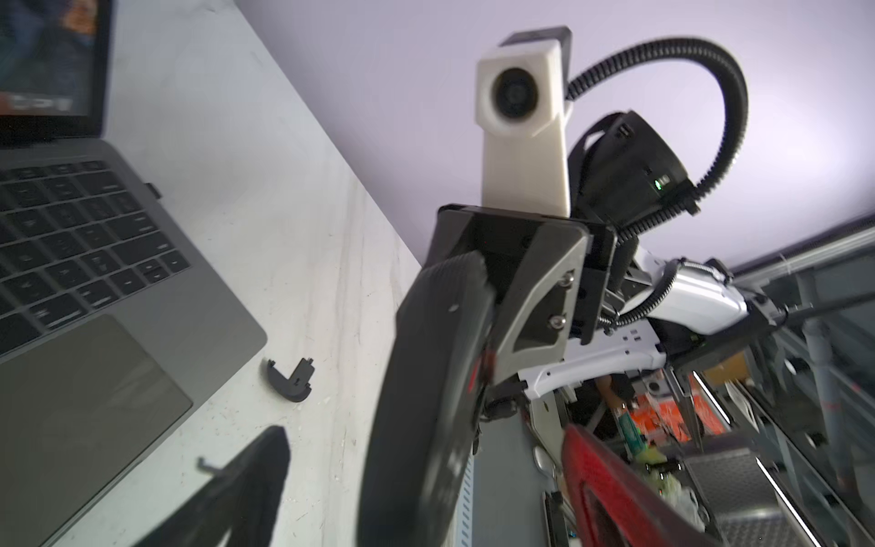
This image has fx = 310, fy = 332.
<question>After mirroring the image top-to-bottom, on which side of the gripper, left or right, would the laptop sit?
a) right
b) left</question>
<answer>b)</answer>
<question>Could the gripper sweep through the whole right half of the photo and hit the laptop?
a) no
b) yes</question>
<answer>a)</answer>
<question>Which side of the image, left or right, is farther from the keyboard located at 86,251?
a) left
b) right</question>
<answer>b)</answer>
